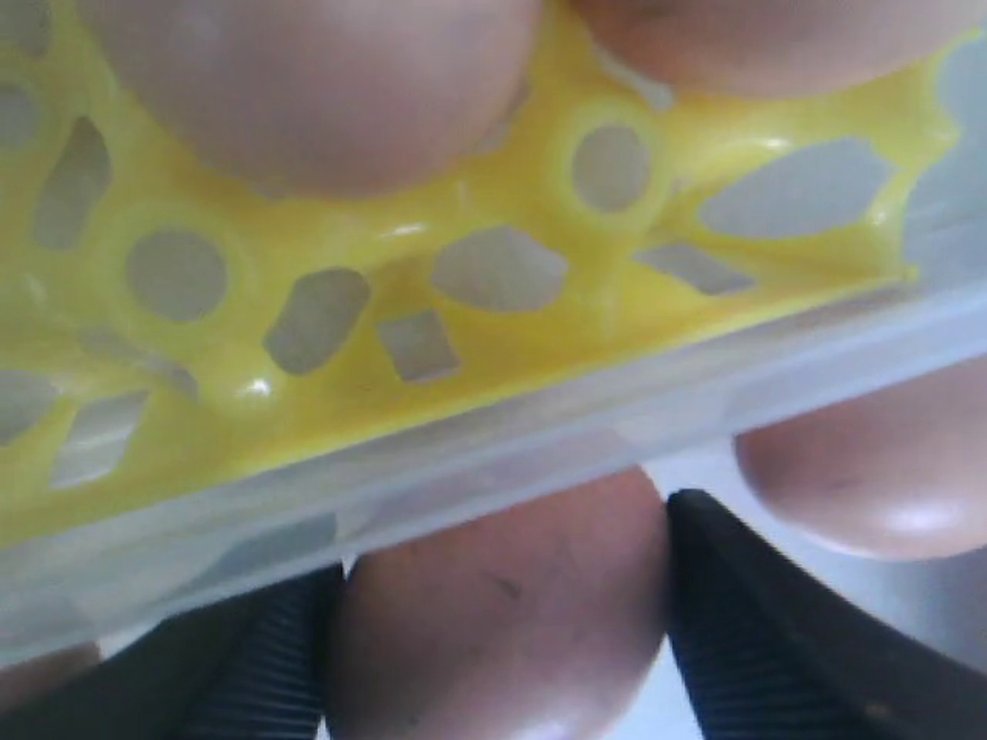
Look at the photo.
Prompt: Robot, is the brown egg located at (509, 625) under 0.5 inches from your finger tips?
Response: no

